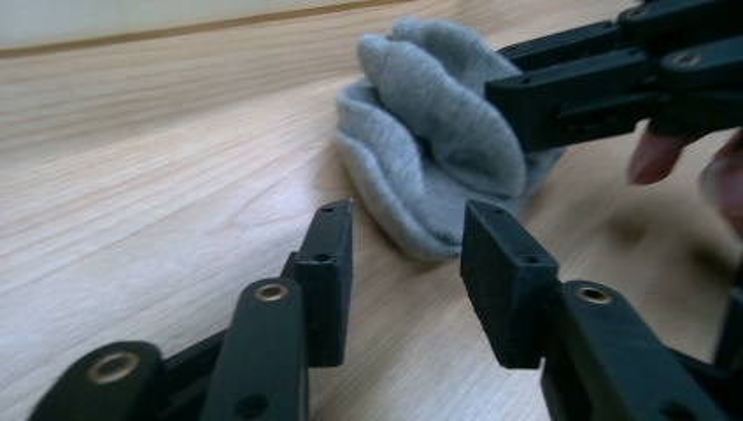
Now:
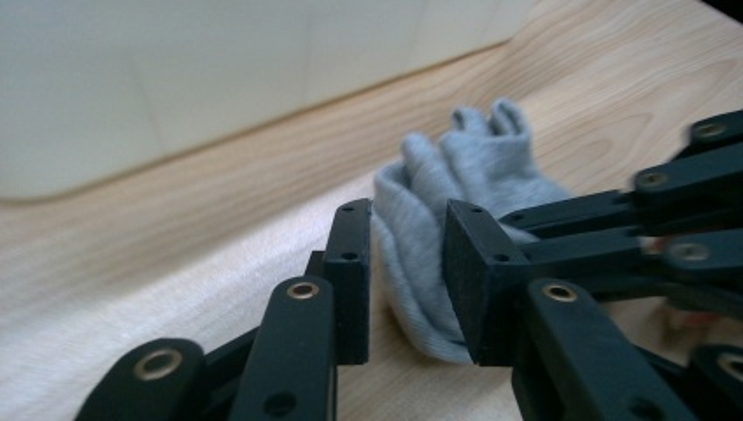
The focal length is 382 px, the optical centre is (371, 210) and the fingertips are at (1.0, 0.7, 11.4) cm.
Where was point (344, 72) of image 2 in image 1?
out of view
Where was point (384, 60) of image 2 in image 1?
out of view
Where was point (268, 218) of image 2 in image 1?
[234, 102]
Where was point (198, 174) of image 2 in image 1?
[160, 56]
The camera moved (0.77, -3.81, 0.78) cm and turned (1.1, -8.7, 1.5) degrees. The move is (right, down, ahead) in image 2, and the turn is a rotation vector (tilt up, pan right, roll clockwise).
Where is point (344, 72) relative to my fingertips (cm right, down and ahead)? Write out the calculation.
Match in image 1: out of view, so can't triangulate
Estimated depth ≈ 16.0 cm
Right of the camera = (x - centre x) · depth / focal length = (344 - 371) · 16.0 / 382 = -1.1 cm
Down from the camera = (y - centre y) · depth / focal length = (72 - 210) · 16.0 / 382 = -5.8 cm
From the fingertips = (right, down, depth) - fingertips = (-1.1, -5.8, 16.0) - (1.0, 0.7, 11.4) = (-2.1, -6.5, 4.6) cm
Between the fingers? no
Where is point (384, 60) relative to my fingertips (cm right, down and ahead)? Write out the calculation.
Match in image 1: out of view, so can't triangulate
Estimated depth ≈ 17.0 cm
Right of the camera = (x - centre x) · depth / focal length = (384 - 371) · 17.0 / 382 = 0.6 cm
Down from the camera = (y - centre y) · depth / focal length = (60 - 210) · 17.0 / 382 = -6.7 cm
From the fingertips = (right, down, depth) - fingertips = (0.6, -6.7, 17.0) - (1.0, 0.7, 11.4) = (-0.4, -7.4, 5.6) cm
Between the fingers? no
